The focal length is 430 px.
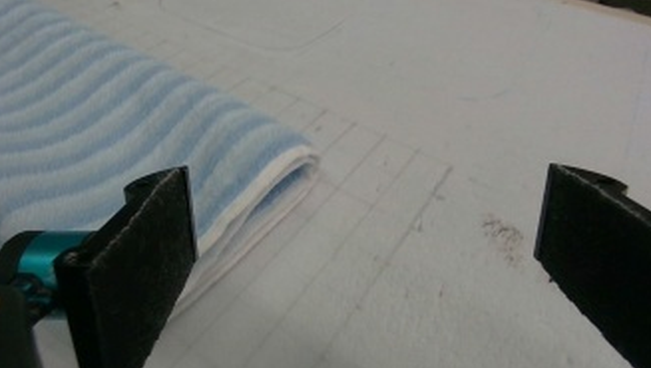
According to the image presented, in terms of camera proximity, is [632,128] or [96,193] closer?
[96,193]

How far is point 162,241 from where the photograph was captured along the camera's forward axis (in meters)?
0.085

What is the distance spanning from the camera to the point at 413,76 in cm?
27.9

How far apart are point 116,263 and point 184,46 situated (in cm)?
25.8

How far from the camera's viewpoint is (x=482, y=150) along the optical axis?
23.0 cm

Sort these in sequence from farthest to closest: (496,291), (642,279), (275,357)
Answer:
(496,291), (275,357), (642,279)

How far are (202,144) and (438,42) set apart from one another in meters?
0.204

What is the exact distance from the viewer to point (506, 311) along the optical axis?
165 mm

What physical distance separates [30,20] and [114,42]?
6.0 cm

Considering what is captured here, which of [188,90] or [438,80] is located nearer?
[188,90]

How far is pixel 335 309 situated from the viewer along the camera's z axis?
0.536 ft

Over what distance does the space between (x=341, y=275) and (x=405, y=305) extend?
0.027m

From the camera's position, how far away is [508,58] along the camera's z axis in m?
0.301

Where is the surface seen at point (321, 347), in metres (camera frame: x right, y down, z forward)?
(-0.001, 0.057, 0.153)

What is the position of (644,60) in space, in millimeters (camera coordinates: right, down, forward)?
(227, -88, 307)

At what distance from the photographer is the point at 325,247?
0.600ft

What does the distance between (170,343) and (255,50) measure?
205mm

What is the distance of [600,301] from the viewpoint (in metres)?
0.082

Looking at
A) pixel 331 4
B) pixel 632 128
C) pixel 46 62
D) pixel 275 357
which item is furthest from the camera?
pixel 331 4

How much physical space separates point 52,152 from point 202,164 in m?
0.067

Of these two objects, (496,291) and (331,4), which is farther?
(331,4)

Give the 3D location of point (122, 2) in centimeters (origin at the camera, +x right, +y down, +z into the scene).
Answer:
(-16.2, -14.5, 33.9)

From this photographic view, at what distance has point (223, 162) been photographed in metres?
0.178
